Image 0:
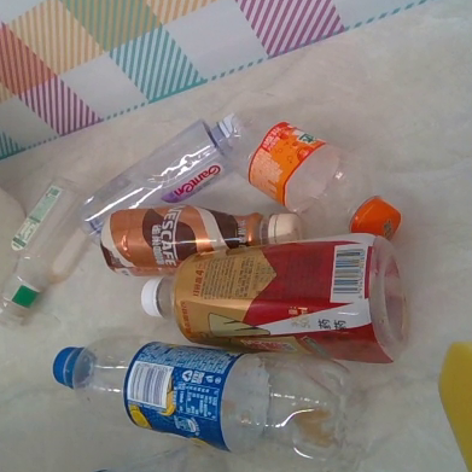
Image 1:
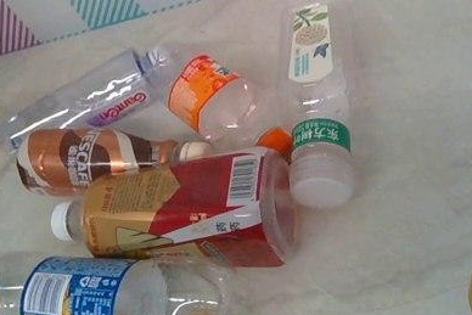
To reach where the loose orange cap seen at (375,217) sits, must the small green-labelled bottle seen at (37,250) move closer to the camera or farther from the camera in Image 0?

closer

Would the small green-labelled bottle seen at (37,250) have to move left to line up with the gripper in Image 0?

No

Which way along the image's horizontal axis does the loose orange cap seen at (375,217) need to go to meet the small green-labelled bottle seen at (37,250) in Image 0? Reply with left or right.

left

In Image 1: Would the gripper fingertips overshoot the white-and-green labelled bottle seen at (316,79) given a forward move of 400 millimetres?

Yes

